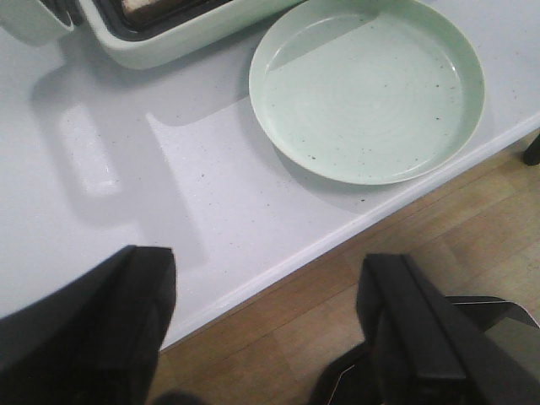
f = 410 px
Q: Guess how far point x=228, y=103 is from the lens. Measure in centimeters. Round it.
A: Maybe 35 cm.
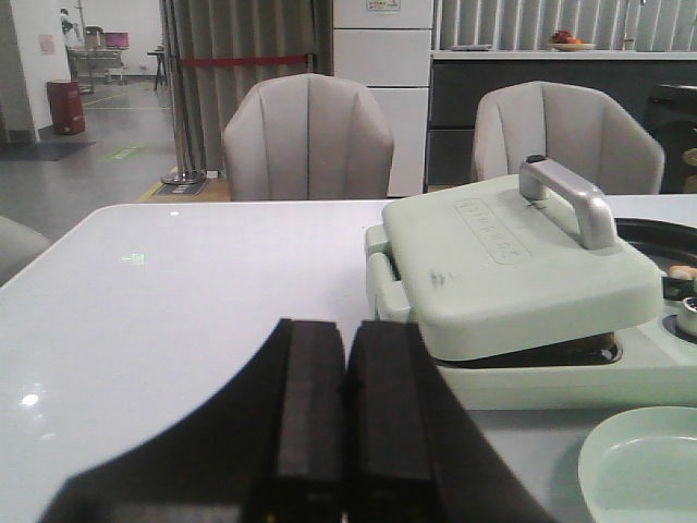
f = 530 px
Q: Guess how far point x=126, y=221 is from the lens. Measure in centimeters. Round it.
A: Maybe 83 cm.
